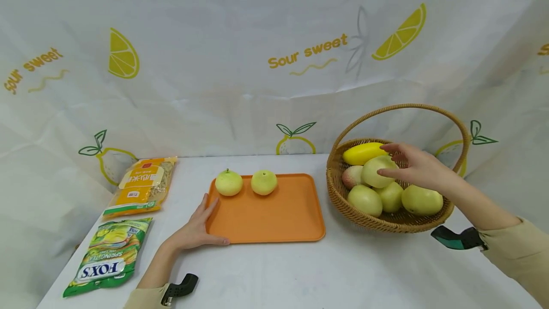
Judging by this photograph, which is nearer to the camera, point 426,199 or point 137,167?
point 426,199

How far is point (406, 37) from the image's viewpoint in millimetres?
451

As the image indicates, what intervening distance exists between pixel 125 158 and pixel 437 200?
86.5 centimetres

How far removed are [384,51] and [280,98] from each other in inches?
10.43

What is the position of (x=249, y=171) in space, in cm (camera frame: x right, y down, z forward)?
(-6.4, 6.2, 66.9)

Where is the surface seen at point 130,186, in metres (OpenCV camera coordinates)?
(-0.392, 0.101, 0.568)

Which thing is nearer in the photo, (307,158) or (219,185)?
(219,185)

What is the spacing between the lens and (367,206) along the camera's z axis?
17.40 inches

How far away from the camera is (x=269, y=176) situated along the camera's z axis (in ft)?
1.710

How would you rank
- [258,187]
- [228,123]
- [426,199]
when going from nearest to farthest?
[426,199] < [258,187] < [228,123]

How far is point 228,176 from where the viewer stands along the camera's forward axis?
0.523 meters

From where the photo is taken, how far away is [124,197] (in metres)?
0.544

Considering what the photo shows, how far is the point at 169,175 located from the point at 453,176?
663 mm

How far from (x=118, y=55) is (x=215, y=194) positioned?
41.7cm

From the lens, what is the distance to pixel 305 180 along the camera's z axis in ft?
1.945

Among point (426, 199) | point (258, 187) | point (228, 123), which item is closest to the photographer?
point (426, 199)

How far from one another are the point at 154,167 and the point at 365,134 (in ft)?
2.180

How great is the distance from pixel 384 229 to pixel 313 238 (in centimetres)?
15.5

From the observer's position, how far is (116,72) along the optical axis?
0.460m

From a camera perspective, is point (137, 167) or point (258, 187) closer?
point (258, 187)

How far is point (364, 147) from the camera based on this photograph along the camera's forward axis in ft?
1.801

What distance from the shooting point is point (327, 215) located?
516 mm

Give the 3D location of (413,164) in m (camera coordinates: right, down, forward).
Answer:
(0.247, 0.020, 0.344)
